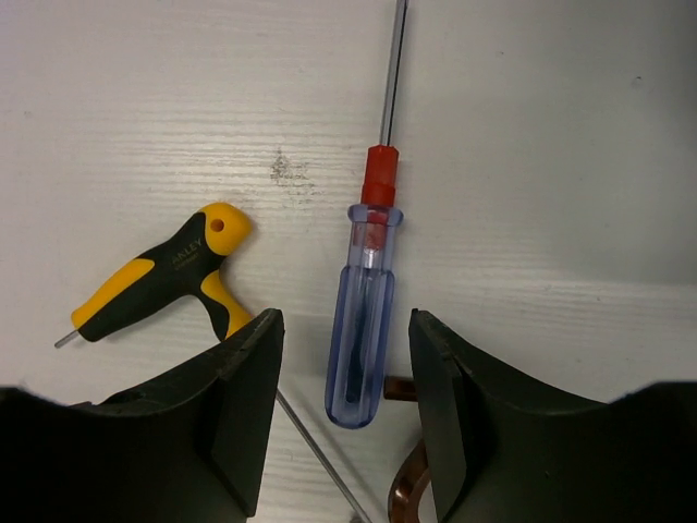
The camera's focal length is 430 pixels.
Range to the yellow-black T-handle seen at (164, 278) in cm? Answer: roughly 16.4cm
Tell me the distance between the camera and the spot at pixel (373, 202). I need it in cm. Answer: roughly 16.0cm
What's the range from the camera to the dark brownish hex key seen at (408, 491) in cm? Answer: roughly 15.9cm
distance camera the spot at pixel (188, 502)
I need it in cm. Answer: roughly 6.8cm
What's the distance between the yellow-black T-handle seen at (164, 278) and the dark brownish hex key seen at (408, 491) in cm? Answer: roughly 12.2cm
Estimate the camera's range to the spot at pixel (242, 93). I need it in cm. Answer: roughly 17.5cm
